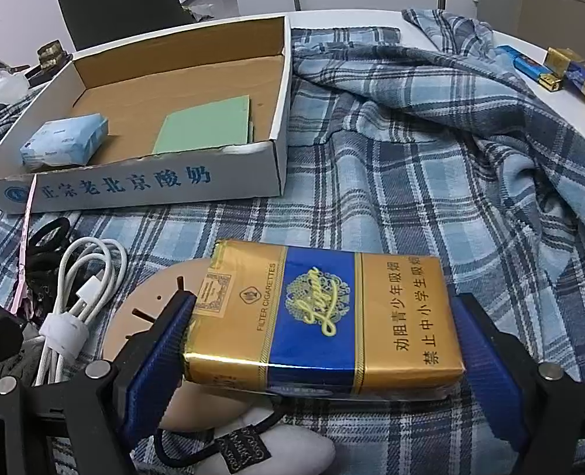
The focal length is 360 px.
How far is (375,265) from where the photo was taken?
0.127 m

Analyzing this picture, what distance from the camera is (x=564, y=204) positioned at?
0.154m

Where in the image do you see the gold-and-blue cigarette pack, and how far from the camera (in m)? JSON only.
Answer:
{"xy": [327, 317], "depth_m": 0.110}

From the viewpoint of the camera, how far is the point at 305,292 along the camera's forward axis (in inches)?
4.62

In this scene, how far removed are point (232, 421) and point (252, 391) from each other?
0.026 m

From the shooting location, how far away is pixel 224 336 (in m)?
0.105

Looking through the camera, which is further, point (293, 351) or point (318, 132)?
point (318, 132)

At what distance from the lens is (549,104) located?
23.8cm

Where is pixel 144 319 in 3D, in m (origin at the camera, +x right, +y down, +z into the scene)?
(-0.066, 0.037, 0.147)

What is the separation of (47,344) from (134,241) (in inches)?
3.20

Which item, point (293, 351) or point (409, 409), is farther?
point (409, 409)

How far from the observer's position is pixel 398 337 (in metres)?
0.103

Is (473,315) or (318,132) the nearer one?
(473,315)

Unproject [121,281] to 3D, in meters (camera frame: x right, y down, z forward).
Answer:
(-0.092, 0.025, 0.178)

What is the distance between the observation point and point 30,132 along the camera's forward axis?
0.253 metres

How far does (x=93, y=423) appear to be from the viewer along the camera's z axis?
0.192 feet

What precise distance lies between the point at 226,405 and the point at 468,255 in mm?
131

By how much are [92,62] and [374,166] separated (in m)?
0.309

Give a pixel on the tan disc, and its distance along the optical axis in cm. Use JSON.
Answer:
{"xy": [145, 305], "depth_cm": 15.2}
